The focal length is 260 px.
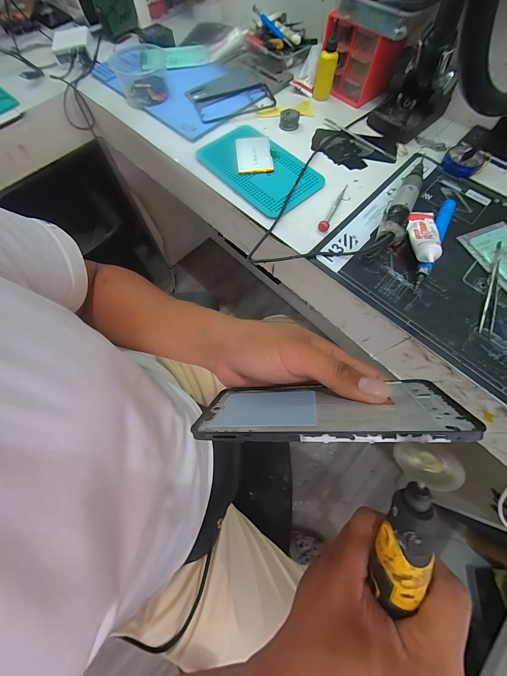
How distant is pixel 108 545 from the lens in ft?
0.648

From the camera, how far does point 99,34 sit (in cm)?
53.8

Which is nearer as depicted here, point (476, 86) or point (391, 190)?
point (476, 86)

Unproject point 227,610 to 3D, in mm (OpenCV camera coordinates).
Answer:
(-39, 364, 403)

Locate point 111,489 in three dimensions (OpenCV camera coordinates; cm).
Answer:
(-10.6, 10.9, 20.6)

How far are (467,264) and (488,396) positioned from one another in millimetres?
192

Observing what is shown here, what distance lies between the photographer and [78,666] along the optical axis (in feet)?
0.565

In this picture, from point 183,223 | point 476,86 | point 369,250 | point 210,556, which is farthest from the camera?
point 183,223

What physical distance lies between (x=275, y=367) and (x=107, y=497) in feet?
0.501

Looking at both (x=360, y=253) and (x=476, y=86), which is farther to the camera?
(x=360, y=253)

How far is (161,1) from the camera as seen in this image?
1.751 ft

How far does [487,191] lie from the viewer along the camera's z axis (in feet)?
1.476

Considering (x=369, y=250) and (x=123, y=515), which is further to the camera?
(x=369, y=250)

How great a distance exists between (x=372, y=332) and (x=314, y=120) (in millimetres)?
454

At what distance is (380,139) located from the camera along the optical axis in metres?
0.489

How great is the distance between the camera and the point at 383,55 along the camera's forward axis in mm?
445

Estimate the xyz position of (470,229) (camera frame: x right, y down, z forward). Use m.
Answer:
(0.344, -0.179, 0.418)

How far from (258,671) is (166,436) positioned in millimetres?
176

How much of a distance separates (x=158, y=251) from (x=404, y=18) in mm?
961

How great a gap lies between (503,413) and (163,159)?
0.672 metres

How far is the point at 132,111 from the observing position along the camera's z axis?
49.2 cm

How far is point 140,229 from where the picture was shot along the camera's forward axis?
0.947 meters

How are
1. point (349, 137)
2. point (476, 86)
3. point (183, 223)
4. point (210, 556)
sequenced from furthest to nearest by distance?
1. point (183, 223)
2. point (349, 137)
3. point (210, 556)
4. point (476, 86)
